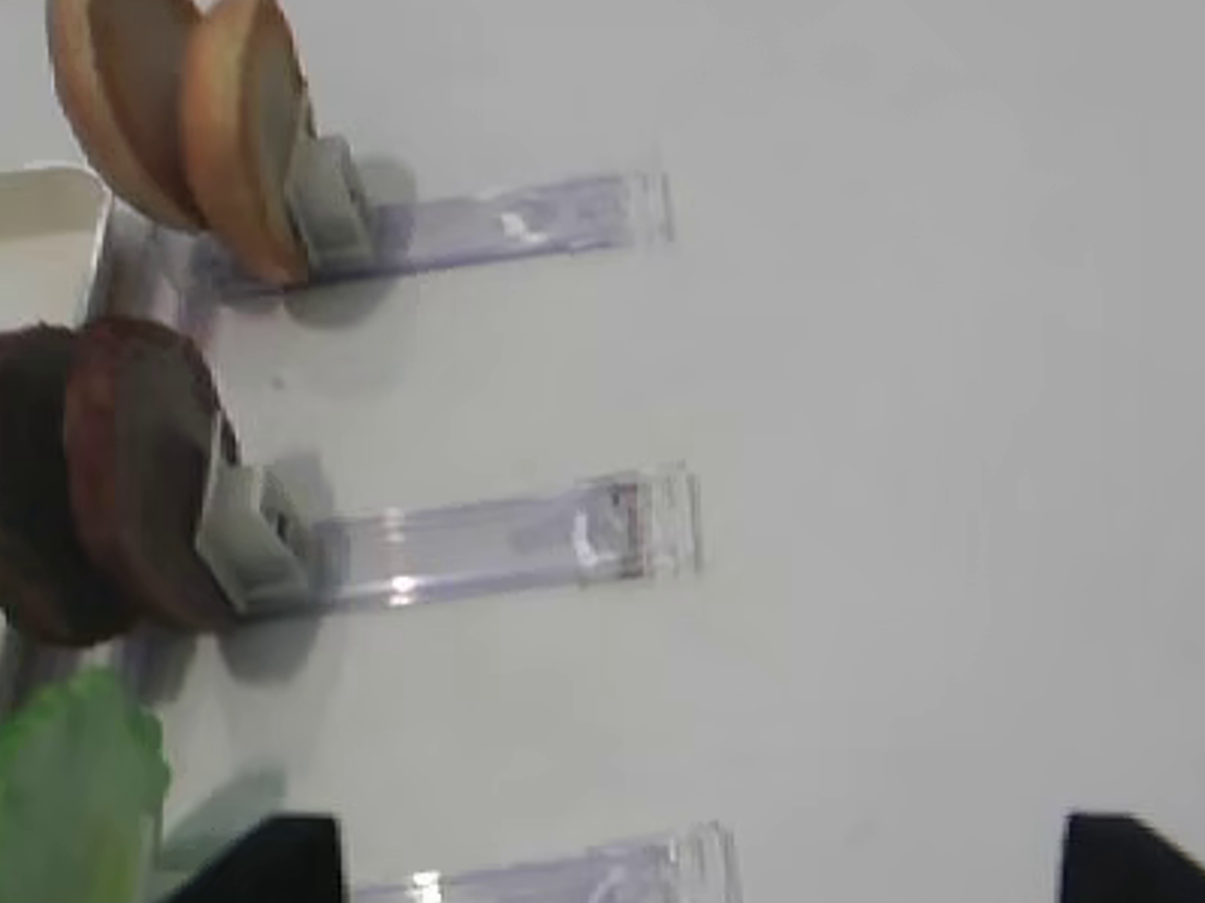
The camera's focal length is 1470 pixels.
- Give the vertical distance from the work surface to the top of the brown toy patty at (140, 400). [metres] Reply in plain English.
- The top of the brown toy patty at (140, 400) is 0.094 m above the work surface.
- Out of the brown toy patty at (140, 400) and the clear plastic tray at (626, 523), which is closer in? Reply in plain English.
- Of the brown toy patty at (140, 400) and the clear plastic tray at (626, 523), the camera is closer to the brown toy patty.
